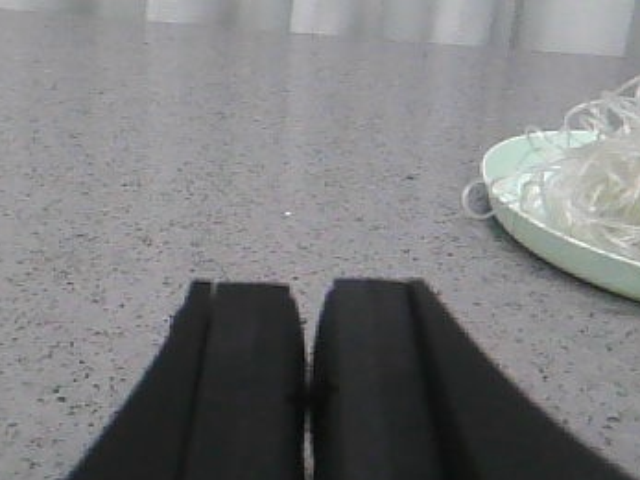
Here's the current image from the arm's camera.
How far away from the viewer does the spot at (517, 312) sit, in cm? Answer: Looks like 35.6 cm.
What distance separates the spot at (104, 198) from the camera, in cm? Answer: The camera is 41.8 cm from the spot at (104, 198).
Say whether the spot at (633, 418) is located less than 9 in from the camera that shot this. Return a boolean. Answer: false
